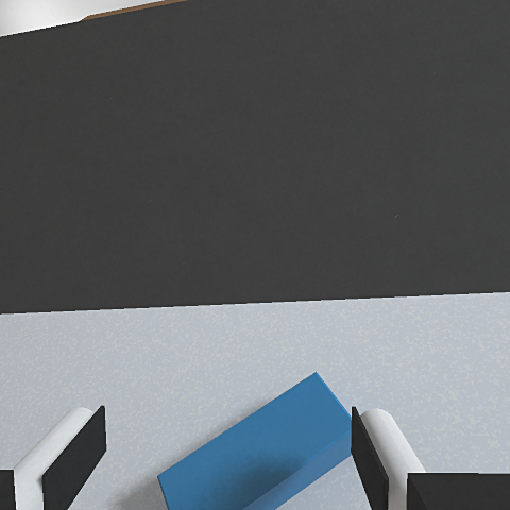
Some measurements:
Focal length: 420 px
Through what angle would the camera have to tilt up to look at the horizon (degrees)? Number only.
42

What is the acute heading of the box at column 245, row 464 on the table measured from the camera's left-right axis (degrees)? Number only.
28

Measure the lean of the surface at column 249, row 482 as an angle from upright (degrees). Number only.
90

